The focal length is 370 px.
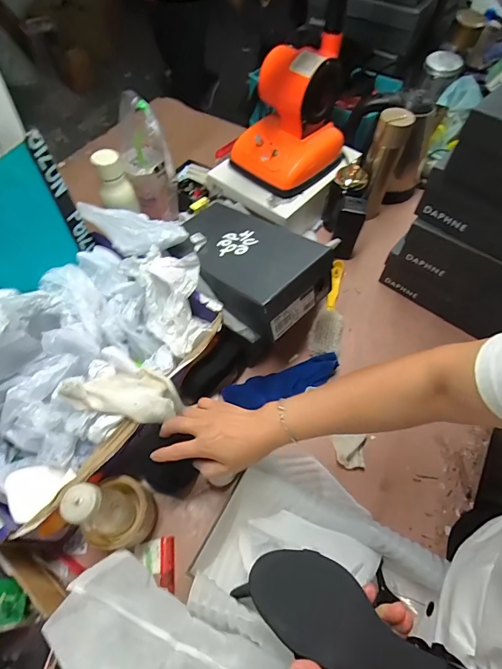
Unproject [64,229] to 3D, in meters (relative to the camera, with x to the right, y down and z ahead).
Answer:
(-0.297, -0.166, 0.589)

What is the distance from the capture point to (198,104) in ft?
7.682

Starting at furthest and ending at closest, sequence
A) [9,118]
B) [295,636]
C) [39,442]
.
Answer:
[39,442]
[9,118]
[295,636]

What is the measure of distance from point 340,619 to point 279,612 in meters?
0.051

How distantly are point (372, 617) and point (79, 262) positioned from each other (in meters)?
0.617

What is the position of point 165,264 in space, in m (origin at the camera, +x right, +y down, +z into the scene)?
(-0.130, -0.108, 0.568)

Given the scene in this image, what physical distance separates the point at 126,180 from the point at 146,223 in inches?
5.12

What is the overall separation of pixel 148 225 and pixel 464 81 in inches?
40.06

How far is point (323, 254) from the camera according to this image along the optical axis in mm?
577

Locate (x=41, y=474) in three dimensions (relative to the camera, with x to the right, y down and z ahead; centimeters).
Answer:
(-27.7, 18.6, 49.0)

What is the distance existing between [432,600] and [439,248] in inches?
20.81

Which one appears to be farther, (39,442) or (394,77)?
(394,77)

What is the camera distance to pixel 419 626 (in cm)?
48.0

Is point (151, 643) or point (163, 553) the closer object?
point (151, 643)

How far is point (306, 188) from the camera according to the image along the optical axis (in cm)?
79.2

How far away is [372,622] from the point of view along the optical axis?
0.320 meters

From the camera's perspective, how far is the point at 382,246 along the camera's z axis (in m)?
0.865

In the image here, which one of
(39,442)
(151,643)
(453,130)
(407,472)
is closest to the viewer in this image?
(151,643)

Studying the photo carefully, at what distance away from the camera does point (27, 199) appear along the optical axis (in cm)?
52.6

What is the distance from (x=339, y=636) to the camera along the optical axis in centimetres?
30.4

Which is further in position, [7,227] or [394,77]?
[394,77]

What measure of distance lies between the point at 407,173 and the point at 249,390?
75.1 centimetres

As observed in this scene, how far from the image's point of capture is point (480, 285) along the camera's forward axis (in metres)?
0.661
